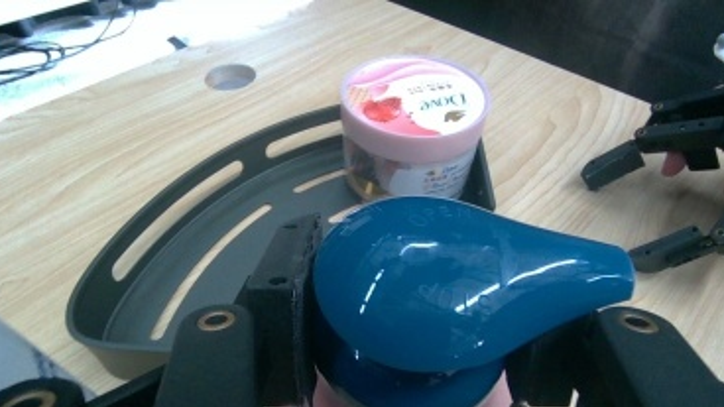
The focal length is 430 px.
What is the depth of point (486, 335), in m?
0.073
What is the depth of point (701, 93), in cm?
28.0
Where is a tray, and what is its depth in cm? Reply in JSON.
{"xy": [195, 262], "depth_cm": 27.4}
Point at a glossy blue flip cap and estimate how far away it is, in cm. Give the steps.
Pixel: (447, 282)
Opposite edges: (315, 284), (632, 284)
Size in pixels = 632 - 315 = 317 px
True size: about 5.7 cm
Distance from the camera = focal length * true size / size in pixels = 430 * 5.7 / 317 = 7.7 cm
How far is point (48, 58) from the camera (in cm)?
160.6
